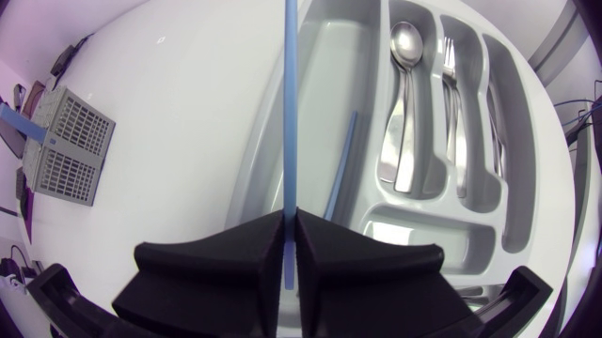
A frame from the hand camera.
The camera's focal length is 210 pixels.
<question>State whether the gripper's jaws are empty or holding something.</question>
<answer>Holding something</answer>
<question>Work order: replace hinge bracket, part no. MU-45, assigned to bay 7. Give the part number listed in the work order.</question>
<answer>MU-45</answer>
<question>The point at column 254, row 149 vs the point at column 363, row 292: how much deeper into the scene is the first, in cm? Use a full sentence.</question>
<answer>The front-to-back separation from the point at column 363, row 292 back to the point at column 254, row 149 is 11.3cm.</answer>
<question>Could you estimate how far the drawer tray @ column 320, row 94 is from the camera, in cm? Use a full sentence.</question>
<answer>Seen from the camera, the drawer tray @ column 320, row 94 lies at a depth of 20.9cm.</answer>
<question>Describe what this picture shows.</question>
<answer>A black gripper holds a thin blue stick above a grey cutlery organizer with metal utensils in it, on a white surface.</answer>
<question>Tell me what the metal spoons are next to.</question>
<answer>The spoons are next to the compartment with the fork.</answer>
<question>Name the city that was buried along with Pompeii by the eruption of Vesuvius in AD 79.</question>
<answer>Herculaneum</answer>
